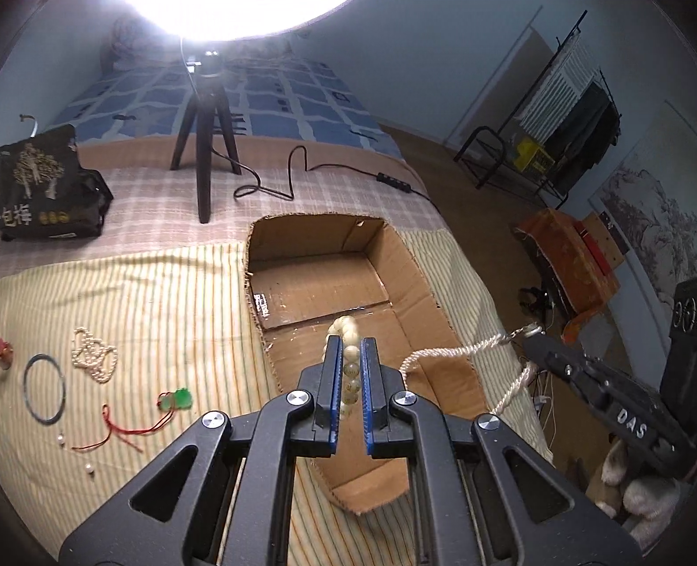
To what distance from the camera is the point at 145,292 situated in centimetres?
21.7

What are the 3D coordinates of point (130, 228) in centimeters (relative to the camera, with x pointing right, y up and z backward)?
(-26.2, 6.3, -24.4)

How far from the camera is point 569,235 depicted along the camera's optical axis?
1159 mm

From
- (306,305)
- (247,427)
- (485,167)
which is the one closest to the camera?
(247,427)

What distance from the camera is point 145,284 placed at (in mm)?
220

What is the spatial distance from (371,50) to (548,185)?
2077mm

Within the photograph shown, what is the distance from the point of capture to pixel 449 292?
377mm

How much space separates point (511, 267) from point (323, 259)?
1.267m

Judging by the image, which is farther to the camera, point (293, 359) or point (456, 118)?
point (456, 118)

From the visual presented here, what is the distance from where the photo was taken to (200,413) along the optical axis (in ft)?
0.612

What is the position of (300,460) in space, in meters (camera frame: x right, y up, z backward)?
(-0.042, -0.154, -0.197)

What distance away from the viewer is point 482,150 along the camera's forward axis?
1.965m

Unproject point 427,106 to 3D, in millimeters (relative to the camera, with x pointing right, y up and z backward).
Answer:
(559, 1246, -1569)

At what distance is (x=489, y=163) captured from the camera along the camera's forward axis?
6.770ft

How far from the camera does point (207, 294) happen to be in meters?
0.246

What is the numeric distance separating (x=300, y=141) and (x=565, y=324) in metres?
1.580

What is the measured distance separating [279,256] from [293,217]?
0.172 ft

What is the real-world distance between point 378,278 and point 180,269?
23.1 centimetres

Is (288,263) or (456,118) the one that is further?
(456,118)

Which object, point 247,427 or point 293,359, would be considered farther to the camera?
point 293,359

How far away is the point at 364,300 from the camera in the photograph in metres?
0.311

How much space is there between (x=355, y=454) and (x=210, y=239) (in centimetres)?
27.5

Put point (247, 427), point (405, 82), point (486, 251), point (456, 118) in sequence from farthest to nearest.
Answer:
point (456, 118)
point (405, 82)
point (486, 251)
point (247, 427)
